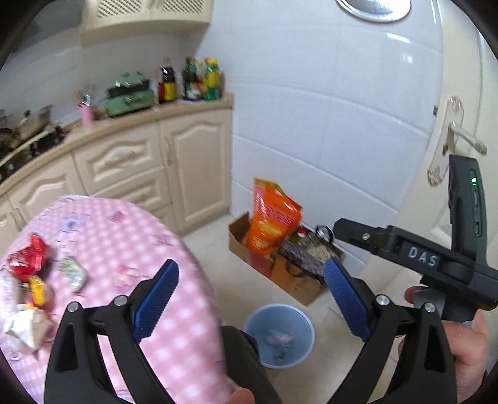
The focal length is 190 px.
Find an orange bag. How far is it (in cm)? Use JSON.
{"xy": [272, 222], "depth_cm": 94.8}
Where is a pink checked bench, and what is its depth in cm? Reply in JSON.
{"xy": [131, 249], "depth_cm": 23.4}
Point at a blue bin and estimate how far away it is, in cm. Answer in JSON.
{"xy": [279, 334], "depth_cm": 69.4}
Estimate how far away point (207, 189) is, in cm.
112.7
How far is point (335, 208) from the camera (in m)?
0.757
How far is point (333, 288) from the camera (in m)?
0.095
